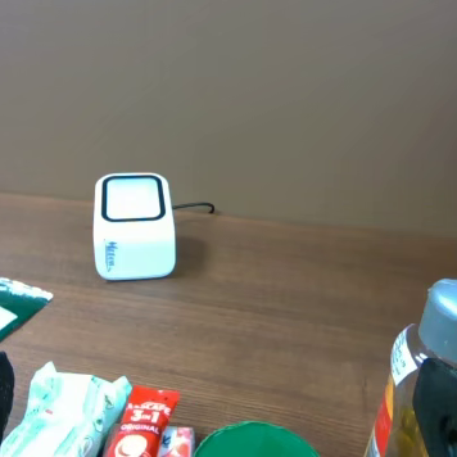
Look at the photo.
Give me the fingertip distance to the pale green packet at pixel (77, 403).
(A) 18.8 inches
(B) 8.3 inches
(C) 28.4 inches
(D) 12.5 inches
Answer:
(B)
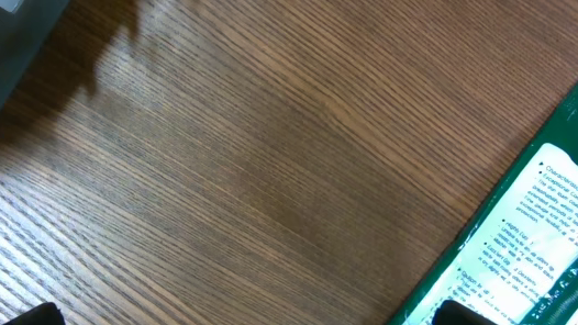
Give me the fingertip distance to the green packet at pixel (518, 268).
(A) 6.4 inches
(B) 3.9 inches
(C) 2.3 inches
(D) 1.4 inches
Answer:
(A)
